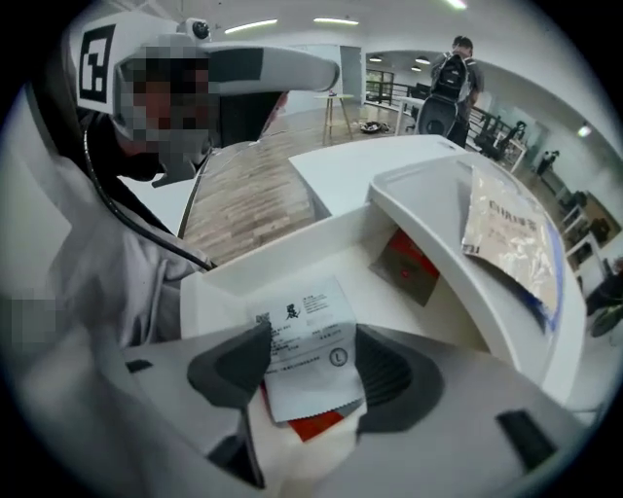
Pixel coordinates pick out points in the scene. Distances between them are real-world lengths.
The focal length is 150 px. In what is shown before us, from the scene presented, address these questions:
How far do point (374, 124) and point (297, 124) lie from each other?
1833mm

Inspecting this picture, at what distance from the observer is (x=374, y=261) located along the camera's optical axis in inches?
5.05

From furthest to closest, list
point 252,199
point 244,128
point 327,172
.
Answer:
point 252,199
point 327,172
point 244,128

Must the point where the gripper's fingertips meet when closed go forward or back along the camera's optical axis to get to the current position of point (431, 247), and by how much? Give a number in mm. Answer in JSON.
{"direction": "back", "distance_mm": 41}

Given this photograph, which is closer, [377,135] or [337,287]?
[337,287]

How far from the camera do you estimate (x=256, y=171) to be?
5.854 ft

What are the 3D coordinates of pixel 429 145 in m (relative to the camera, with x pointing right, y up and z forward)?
(0.346, 0.315, 0.310)

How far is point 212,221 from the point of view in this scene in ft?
4.500

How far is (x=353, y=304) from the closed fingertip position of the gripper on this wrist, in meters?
0.042

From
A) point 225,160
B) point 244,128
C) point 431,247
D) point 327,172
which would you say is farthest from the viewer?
point 225,160

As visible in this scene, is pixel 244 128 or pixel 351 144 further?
pixel 351 144

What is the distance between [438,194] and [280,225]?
3.955 feet

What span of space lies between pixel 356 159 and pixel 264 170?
74.16 inches

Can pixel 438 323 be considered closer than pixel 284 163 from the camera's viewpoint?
Yes

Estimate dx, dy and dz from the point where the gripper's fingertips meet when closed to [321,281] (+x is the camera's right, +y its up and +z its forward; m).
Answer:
(0.015, 0.027, 0.019)

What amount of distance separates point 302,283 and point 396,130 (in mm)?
2845

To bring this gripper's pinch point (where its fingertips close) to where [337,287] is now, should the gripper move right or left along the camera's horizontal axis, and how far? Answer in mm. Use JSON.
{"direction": "right", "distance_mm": 28}

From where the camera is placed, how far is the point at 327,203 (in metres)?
0.208

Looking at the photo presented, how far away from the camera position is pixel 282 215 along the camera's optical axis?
4.191 feet

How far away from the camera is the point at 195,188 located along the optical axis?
180.8cm

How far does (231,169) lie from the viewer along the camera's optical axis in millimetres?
1961

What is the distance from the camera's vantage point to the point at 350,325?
0.341 ft

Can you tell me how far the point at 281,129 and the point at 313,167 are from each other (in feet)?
12.122

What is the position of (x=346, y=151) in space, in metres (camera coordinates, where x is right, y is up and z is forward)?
(0.077, 0.233, 0.298)

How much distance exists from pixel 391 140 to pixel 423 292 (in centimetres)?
42.9

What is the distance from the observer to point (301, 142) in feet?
7.145

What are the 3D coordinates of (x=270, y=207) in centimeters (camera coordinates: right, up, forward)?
(-41.1, 42.3, 135.2)
